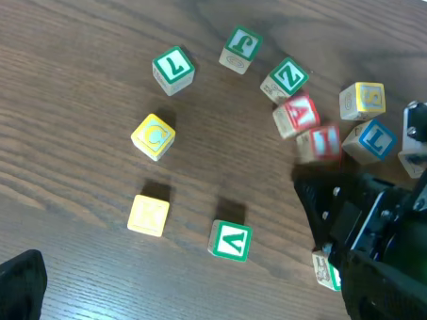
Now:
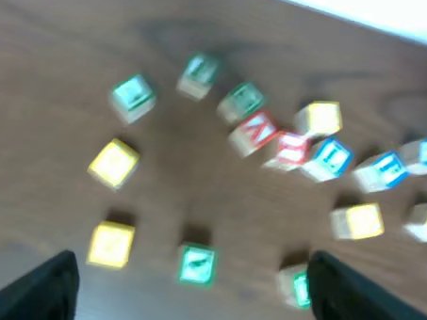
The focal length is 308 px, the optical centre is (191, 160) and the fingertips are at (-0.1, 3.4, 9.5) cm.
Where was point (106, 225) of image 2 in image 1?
[143, 196]
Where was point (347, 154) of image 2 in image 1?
[391, 138]
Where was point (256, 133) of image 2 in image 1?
[299, 114]
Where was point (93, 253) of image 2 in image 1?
[132, 221]
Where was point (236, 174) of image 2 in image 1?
[274, 153]
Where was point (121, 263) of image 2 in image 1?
[158, 232]
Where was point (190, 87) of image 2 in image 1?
[232, 60]
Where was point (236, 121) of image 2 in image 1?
[278, 99]
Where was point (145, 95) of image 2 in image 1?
[186, 68]
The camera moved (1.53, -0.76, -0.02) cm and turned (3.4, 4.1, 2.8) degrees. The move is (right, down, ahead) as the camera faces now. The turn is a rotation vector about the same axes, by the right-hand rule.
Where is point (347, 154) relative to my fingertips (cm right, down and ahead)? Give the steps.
In image 1: (391, 138)
Lens distortion: small, but the parallax is too slight for a reliable depth
Depth by eye ≈ 30.9 cm
Right of the camera = (x - centre x) * depth / focal length = (347 - 191) * 30.9 / 308 = 15.7 cm
Down from the camera = (y - centre y) * depth / focal length = (154 - 160) * 30.9 / 308 = -0.6 cm
Offset = (right, down, depth) - fingertips = (15.7, -0.6, 30.9) - (-0.1, 3.4, 9.5) = (15.8, -4.0, 21.4) cm
Is that point where the fingertips would close? no
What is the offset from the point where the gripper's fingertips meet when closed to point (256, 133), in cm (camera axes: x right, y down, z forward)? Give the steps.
In image 1: (299, 114)
Lens distortion: small
Without the rotation = (299, 114) rotated by (-3.4, -4.1, -2.8) degrees = (272, 129)
Parallax in x = 272 - 256 = 16 px
Pixels from centre = 272 - 191 = 81 px
Depth = (focal length * move right - pixels from centre * move ahead) / parallax = (308 * 1.53 - 81 * (-0.02)) / 16 = (471.24 - (-1.62)) / 16 = 472.86 / 16 = 29.6 cm
Right of the camera ≈ 6.4 cm
Down from the camera ≈ -2.6 cm
Offset = (right, down, depth) - fingertips = (6.4, -2.6, 29.6) - (-0.1, 3.4, 9.5) = (6.5, -6.0, 20.1) cm
Is that point where the fingertips would close? no
